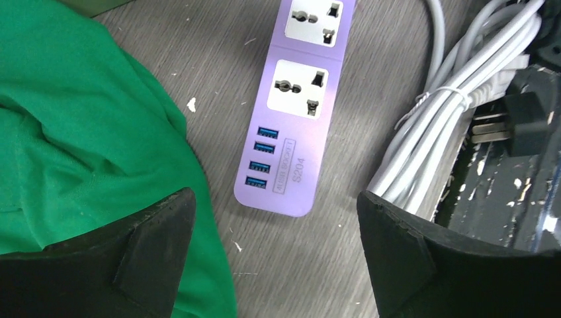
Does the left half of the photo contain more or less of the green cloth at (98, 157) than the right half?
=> more
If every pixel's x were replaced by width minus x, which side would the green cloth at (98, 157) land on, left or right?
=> right
